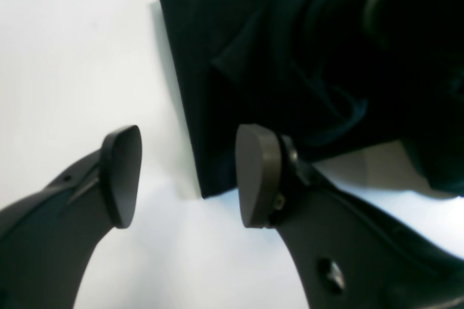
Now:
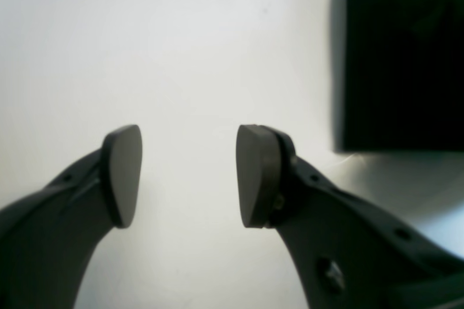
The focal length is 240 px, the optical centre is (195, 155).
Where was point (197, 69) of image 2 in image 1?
[19, 92]
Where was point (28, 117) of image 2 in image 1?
out of view
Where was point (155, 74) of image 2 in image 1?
out of view
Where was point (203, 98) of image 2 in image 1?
[28, 125]
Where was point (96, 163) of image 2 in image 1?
on the gripper
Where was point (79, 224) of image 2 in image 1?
on the gripper
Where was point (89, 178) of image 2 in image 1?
on the gripper
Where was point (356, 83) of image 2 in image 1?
[201, 84]
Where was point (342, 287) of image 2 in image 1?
on the gripper
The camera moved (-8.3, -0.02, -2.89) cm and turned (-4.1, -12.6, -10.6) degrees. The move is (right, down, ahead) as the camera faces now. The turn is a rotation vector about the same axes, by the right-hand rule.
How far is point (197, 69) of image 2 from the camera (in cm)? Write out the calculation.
Match in image 1: (19, 92)
Lens distortion: small
Corrected for the turn = (19, 92) rotated by (4.1, 12.6, 10.6) degrees = (101, 58)
Shift in x = 101 - 197 = -96 px
Pixels from centre = 101 - 195 = -94 px
Depth = (focal length * move right - pixels from centre * move ahead) / shift = (240 * (-8.3) - (-94) * (-2.89)) / (-96) = (-1992 - 271.66) / (-96) = -2263.66 / (-96) = 23.6 cm
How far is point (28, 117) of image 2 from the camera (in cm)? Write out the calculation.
Match in image 1: out of view, so can't triangulate
Depth: about 24.8 cm
